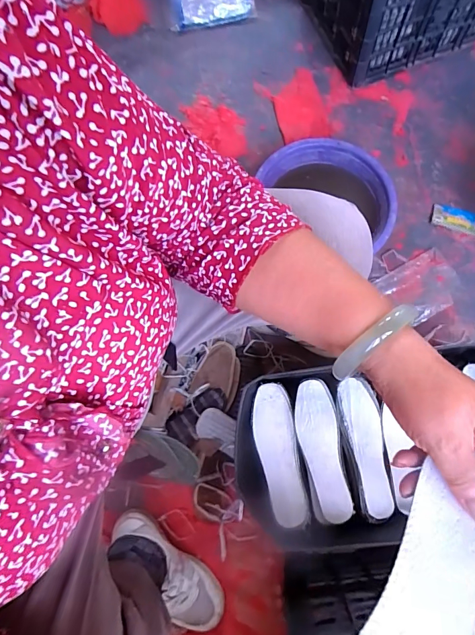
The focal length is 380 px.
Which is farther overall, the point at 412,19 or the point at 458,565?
the point at 412,19

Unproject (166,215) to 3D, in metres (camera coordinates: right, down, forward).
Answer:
(-0.049, -0.073, 0.275)

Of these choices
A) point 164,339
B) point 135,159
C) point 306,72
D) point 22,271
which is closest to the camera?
point 22,271

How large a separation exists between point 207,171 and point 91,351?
157 millimetres

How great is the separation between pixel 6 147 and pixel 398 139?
3.094ft

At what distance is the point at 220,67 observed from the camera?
992 millimetres

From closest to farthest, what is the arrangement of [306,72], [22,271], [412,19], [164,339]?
1. [22,271]
2. [164,339]
3. [412,19]
4. [306,72]

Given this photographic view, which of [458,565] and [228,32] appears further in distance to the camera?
[228,32]

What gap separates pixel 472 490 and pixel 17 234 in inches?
11.26

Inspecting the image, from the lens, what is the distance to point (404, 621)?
0.758 feet

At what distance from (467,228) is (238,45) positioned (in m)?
0.780

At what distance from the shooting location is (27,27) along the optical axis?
16.8 centimetres

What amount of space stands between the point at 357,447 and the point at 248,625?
0.384 meters

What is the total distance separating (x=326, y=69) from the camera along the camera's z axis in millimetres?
967

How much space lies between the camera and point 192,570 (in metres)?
0.702

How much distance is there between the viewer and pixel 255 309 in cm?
32.3

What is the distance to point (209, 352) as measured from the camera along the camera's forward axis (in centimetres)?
79.0

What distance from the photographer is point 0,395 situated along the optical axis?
21.2cm

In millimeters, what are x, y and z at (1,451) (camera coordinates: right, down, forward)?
(-128, 72, 227)

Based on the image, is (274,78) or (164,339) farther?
(274,78)

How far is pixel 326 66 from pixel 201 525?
44.20 inches

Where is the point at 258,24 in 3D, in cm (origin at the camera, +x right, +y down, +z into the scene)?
(6.2, -82.8, 103.9)

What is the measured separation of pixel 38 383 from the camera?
0.217 metres
